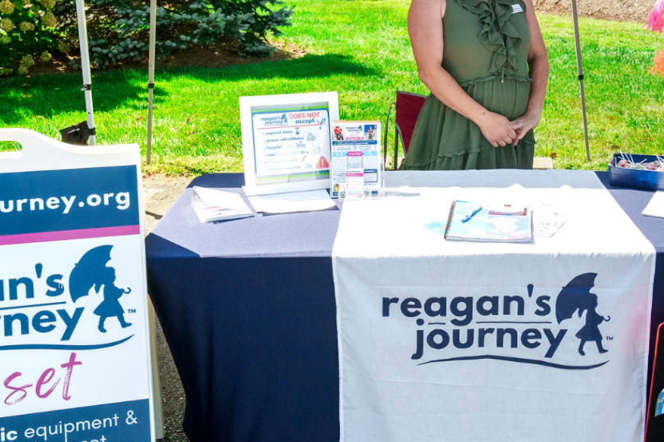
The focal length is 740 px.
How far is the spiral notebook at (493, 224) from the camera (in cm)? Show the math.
Edges: (448, 219), (532, 224)
True span ≈ 25.1 cm
Span in pixels = sqrt((532 - 448)^2 + (224 - 219)^2) = 84 px
Depth = focal length * true span / span in pixels = 740 * 25.1 / 84 = 221.1 cm
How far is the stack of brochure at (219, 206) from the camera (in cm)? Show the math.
Edges: (191, 204), (254, 212)
True span ≈ 20.8 cm
Span in pixels = sqrt((254 - 191)^2 + (212 - 204)^2) = 64 px
Depth = focal length * true span / span in pixels = 740 * 20.8 / 64 = 240.5 cm
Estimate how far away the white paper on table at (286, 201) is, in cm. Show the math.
Edges: (253, 205), (331, 199)
True span ≈ 26.5 cm
Span in pixels = sqrt((331 - 253)^2 + (205 - 199)^2) = 78 px
Depth = focal length * true span / span in pixels = 740 * 26.5 / 78 = 251.4 cm
